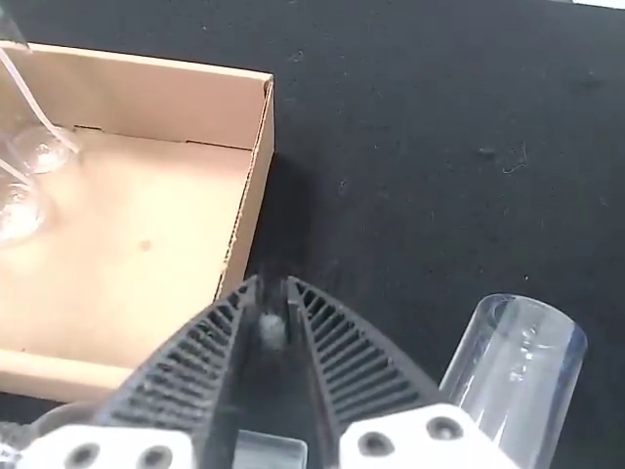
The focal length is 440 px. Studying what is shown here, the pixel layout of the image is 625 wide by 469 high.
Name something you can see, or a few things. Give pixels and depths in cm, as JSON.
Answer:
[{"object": "cardboard box", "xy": [255, 155], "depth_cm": 20.1}]

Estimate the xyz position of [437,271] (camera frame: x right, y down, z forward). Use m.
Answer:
(0.065, 0.020, 0.220)

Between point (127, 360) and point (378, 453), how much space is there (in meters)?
0.148

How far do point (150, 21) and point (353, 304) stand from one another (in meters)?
0.258

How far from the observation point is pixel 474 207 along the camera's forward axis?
0.790 feet

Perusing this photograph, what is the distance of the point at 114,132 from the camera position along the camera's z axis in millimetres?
260

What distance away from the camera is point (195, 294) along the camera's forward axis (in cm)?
20.8

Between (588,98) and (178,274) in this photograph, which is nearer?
(178,274)

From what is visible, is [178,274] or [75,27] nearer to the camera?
[178,274]

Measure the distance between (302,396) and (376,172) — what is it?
0.132m

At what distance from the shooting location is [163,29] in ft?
1.042

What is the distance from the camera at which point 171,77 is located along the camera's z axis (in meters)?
0.217

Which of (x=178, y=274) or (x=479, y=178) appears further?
(x=479, y=178)

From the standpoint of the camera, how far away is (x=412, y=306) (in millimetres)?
209

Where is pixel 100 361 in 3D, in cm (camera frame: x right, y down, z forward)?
(-8.9, 5.6, 19.1)

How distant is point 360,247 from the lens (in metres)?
0.226

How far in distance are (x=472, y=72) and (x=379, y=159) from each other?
0.343 feet

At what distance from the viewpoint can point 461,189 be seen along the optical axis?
0.812ft
